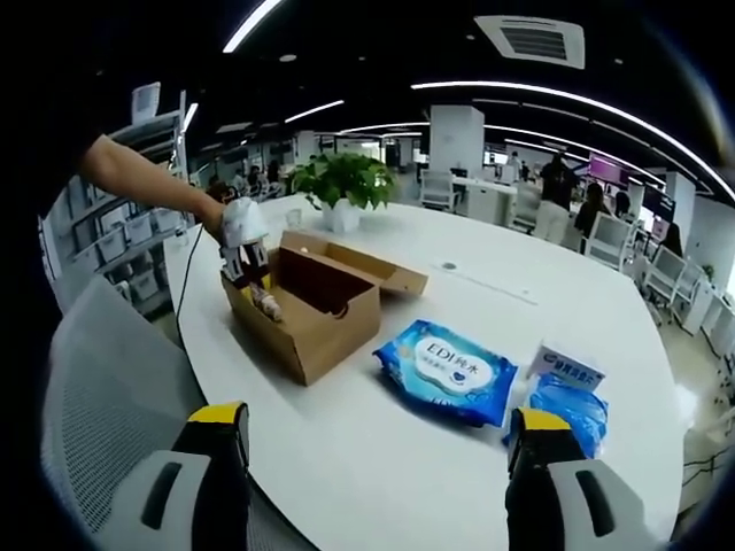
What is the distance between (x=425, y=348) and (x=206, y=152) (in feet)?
22.037

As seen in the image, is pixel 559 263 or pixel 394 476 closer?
pixel 394 476

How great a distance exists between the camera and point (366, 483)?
19.4 cm

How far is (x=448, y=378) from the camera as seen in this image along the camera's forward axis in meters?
0.274

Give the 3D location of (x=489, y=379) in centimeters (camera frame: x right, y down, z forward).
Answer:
(13.9, 10.5, 26.8)

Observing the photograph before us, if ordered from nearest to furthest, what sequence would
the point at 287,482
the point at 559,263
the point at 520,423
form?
the point at 520,423 < the point at 287,482 < the point at 559,263

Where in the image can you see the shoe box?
(316, 310)

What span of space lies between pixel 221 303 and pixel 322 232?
1.619 ft

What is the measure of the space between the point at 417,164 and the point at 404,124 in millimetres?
1133

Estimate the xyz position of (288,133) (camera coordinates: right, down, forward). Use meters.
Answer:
(-2.300, -4.155, 4.943)

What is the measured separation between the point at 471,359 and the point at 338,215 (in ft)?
2.314

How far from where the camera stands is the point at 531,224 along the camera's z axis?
255.3 cm

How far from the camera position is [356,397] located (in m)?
0.292

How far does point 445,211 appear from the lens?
10.680 ft

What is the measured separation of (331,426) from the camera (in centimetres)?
25.5

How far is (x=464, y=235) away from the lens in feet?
2.776

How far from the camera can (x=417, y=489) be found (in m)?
0.186

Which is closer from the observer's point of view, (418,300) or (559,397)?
(559,397)

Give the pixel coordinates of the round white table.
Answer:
[379, 459]

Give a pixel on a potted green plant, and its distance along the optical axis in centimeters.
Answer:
(342, 184), 74.0 centimeters
